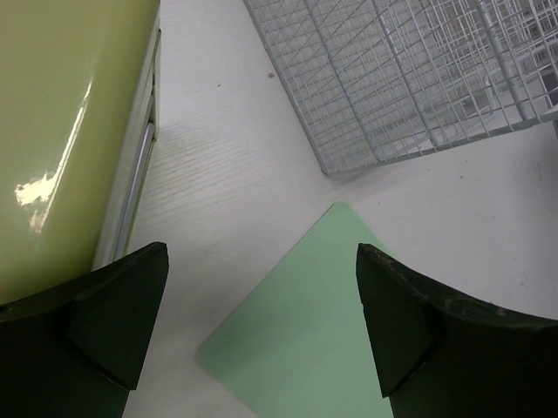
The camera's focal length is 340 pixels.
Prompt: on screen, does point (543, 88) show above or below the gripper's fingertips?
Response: Above.

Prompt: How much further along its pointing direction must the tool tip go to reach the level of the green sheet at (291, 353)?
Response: Approx. 0.027 metres.

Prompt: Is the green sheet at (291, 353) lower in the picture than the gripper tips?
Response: Yes.

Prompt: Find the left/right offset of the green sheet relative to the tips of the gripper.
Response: Right 0.025 metres.

